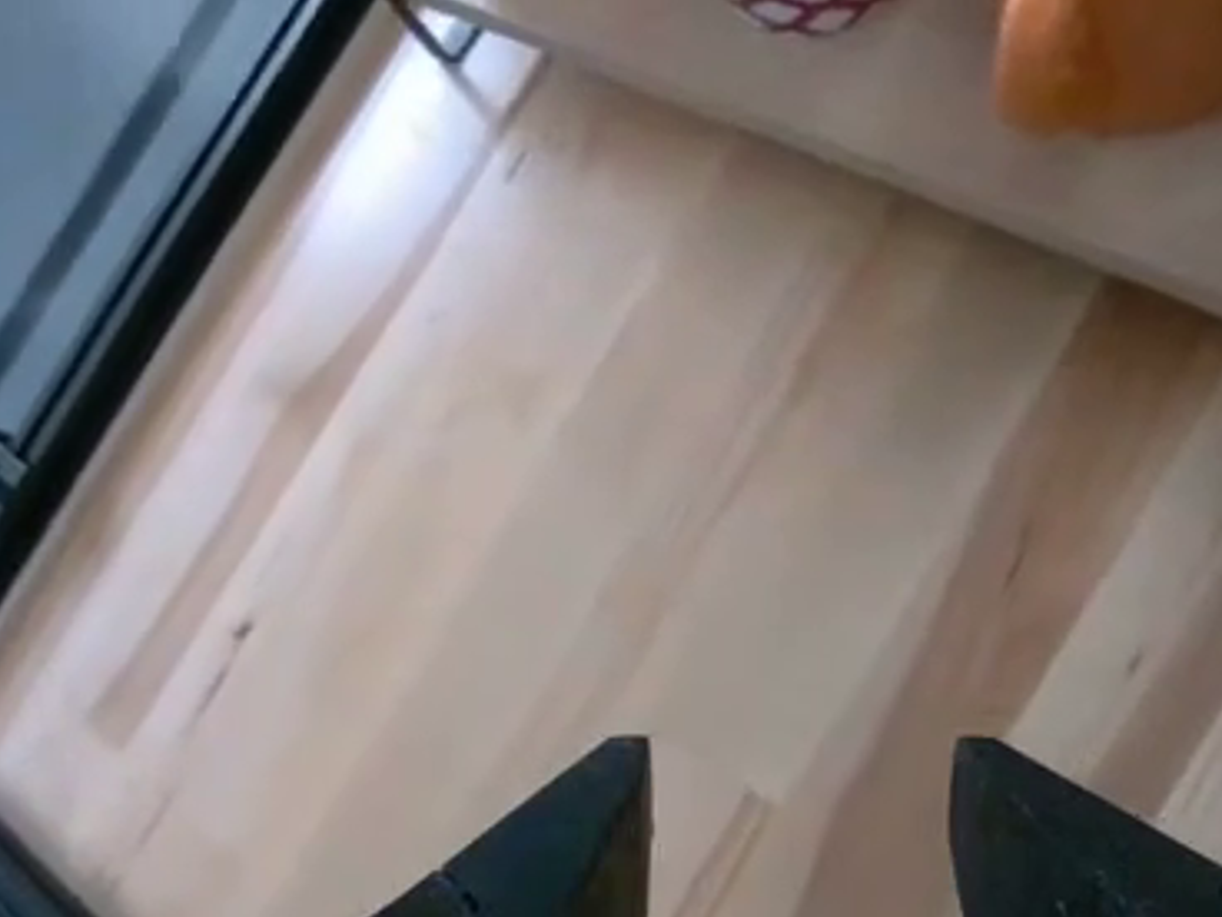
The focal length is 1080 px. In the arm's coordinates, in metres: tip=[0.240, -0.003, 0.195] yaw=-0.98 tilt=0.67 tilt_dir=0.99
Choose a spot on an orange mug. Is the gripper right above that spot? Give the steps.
Orange mug: pixel (1120, 61)
Spot straight below the gripper: (977, 851)
Offset right in the picture ≈ 0.048 m
Offset up in the picture ≈ 0.167 m
Picture right, in the arm's axes = (cos(yaw), sin(yaw)) = (cos(-0.98), sin(-0.98)) = (0.557, -0.830)
Picture up, in the arm's axes = (-sin(yaw), cos(yaw)) = (0.830, 0.557)
Move = offset right × picture right + offset up × picture up = 0.048 × (0.557, -0.830) + 0.167 × (0.830, 0.557) = (0.165, 0.053) m
New position = tip + move = (0.240, -0.003) + (0.165, 0.053) = (0.405, 0.050) m
Length of the move = √(0.165² + 0.053²) = 0.173 m
Lined up (within 0.02 m)? 0.173 ≥ 0.02, so no
